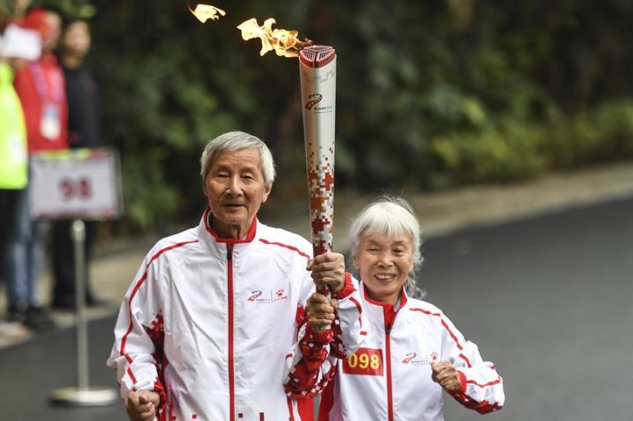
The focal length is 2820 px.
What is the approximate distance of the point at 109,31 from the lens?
30.2 metres

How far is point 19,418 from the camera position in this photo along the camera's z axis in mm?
15283

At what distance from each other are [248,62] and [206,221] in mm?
25496

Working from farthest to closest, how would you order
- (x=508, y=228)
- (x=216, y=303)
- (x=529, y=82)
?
(x=529, y=82), (x=508, y=228), (x=216, y=303)

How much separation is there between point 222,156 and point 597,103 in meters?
38.2

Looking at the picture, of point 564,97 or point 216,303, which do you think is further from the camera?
point 564,97

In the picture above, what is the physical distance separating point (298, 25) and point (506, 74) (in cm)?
1172

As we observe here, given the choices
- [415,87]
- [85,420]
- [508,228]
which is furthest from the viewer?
[415,87]

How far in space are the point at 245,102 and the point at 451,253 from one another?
5.83 metres

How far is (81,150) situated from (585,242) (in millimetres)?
7512

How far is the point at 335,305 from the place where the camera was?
714 centimetres

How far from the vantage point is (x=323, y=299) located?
7038 millimetres

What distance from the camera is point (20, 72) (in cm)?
1980

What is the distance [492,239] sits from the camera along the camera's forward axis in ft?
91.3

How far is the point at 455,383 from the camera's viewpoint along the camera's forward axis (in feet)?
25.6

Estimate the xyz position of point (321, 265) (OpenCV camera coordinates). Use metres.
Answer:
(0.01, 0.13, 6.92)

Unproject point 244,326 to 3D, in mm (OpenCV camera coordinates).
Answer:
(-193, 310, 7518)

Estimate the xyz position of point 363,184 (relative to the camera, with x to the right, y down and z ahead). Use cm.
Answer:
(58, -32, 3464)

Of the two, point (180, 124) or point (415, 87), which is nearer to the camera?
point (180, 124)

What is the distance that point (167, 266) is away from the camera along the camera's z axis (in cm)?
761

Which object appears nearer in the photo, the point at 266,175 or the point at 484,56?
the point at 266,175

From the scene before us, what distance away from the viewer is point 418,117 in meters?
35.3

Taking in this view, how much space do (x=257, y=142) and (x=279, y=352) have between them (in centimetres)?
57
